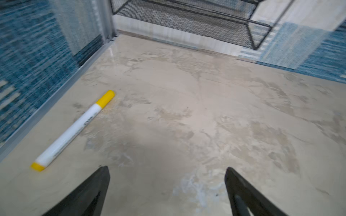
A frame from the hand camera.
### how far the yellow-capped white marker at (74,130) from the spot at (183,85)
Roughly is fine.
21 centimetres

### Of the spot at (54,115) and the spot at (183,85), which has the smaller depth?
The spot at (54,115) is closer.

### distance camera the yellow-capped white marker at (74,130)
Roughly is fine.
The depth is 18 centimetres.

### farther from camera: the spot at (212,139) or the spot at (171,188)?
The spot at (212,139) is the more distant one.

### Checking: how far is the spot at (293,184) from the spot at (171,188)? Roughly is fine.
Looks like 18 centimetres.

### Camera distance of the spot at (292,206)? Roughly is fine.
16 centimetres, roughly.

